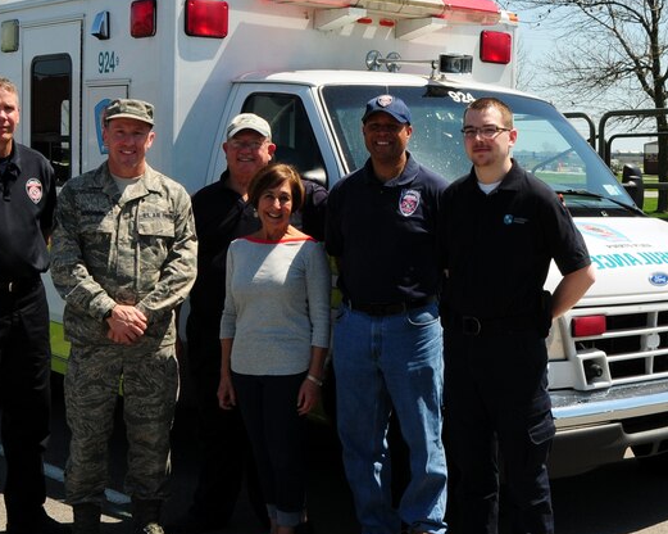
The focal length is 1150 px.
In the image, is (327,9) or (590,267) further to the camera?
(327,9)

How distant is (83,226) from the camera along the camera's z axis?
500cm

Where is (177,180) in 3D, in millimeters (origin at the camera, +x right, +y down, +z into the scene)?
(-826, -457, 6084)

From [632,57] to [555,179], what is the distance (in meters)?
22.5

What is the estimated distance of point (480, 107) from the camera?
441cm

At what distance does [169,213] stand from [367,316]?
1.02m

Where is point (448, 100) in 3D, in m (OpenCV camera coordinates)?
(0.61, -0.89, 6.18)

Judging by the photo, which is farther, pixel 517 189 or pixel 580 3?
pixel 580 3

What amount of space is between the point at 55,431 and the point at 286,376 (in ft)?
10.5

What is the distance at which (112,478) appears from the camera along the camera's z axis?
6455mm

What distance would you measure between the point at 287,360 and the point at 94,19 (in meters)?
2.77

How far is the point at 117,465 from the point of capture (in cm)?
669

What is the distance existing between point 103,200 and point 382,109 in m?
1.29

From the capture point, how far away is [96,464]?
5.10 m

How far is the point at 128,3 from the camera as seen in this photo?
20.8ft

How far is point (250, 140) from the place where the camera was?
16.9ft

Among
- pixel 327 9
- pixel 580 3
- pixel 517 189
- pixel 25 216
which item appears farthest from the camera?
pixel 580 3

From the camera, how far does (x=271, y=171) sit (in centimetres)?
482

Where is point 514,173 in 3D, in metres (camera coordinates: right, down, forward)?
(0.70, -0.36, 4.46)

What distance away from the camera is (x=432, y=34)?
7057mm

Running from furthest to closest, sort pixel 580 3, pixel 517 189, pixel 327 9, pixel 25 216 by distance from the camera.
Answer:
pixel 580 3 > pixel 327 9 > pixel 25 216 > pixel 517 189

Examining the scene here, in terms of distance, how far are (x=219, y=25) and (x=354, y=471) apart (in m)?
2.57

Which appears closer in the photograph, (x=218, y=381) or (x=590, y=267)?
(x=590, y=267)
